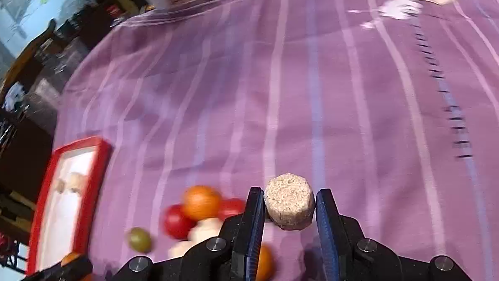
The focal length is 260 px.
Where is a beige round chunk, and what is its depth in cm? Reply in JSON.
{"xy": [290, 207], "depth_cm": 11.1}
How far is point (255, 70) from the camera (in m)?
0.294
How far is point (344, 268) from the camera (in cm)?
7.0
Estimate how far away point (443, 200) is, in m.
0.162
